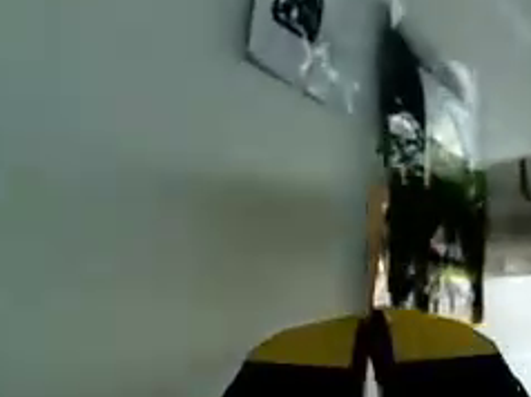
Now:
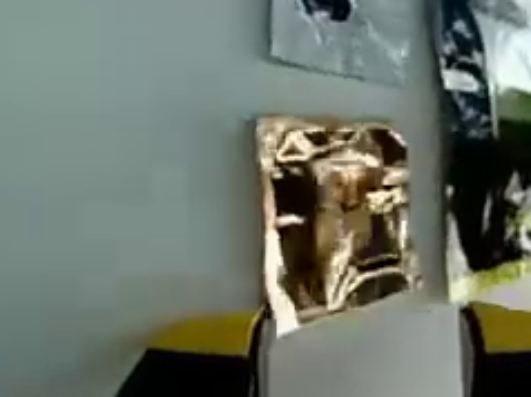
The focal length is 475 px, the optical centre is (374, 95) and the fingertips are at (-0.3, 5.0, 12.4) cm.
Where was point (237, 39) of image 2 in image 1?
[217, 41]
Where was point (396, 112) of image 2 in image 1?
[344, 140]
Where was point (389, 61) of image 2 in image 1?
[343, 92]
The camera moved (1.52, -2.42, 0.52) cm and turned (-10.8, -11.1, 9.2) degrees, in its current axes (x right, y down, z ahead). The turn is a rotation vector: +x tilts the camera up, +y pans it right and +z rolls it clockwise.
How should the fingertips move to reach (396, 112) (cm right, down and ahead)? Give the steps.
Match in image 1: (344, 140)
Lens distortion: small
Corrected for the turn = (344, 140) rotated by (10.8, 11.1, -9.2) degrees = (437, 47)
Disparity in y = 47 - 112 = -65 px
Pixels from centre = 47 - 95 = -48 px
Depth = (focal length * move down - pixels from centre * move ahead) / disparity = (475 * (-2.42) - (-48) * 0.52) / (-65) = (-1149.5 - (-24.96)) / (-65) = -1124.54 / (-65) = 17.3 cm
Right of the camera = (x - centre x) * depth / focal length = (396 - 374) * 17.3 / 475 = 0.8 cm
Down from the camera = (y - centre y) * depth / focal length = (112 - 95) * 17.3 / 475 = 0.6 cm
From the fingertips = (right, down, depth) - fingertips = (0.8, 0.6, 17.3) - (-0.3, 5.0, 12.4) = (1.1, -4.4, 4.9) cm
Between the fingers? no
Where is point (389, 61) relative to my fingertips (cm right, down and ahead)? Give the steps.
Match in image 1: (343, 92)
Lens distortion: small
Corrected for the turn = (343, 92) rotated by (10.8, 11.1, -9.2) degrees = (428, -1)
Disparity in y = -1 - 61 = -62 px
Pixels from centre = -1 - 95 = -96 px
Depth = (focal length * move down - pixels from centre * move ahead) / disparity = (475 * (-2.42) - (-96) * 0.52) / (-62) = (-1149.5 - (-49.92)) / (-62) = -1099.58 / (-62) = 17.7 cm
Right of the camera = (x - centre x) * depth / focal length = (389 - 374) * 17.7 / 475 = 0.6 cm
Down from the camera = (y - centre y) * depth / focal length = (61 - 95) * 17.7 / 475 = -1.3 cm
From the fingertips = (right, down, depth) - fingertips = (0.6, -1.3, 17.7) - (-0.3, 5.0, 12.4) = (0.9, -6.3, 5.3) cm
Between the fingers? no
